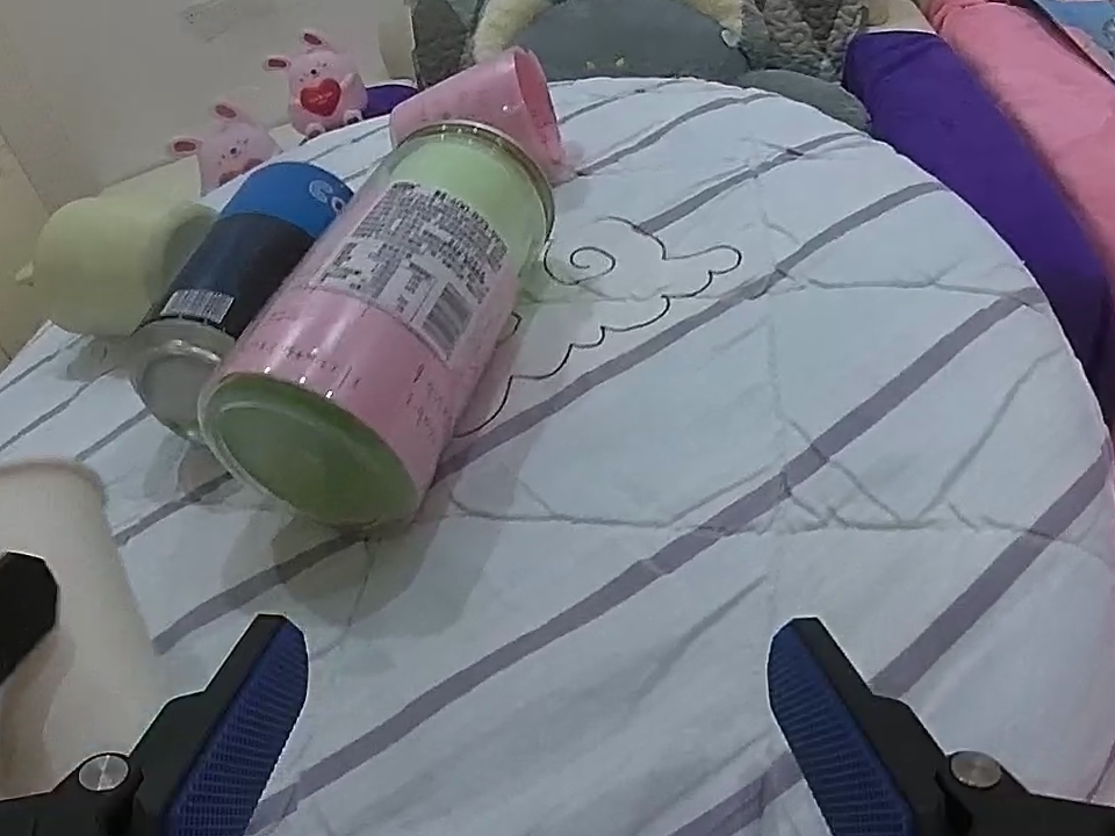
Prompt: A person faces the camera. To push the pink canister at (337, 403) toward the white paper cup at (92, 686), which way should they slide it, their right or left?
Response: Right.

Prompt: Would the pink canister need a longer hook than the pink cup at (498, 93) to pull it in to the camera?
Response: No.

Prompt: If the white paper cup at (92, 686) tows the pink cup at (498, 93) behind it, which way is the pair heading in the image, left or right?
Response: Left.

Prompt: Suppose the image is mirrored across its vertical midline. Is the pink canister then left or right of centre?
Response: Right.

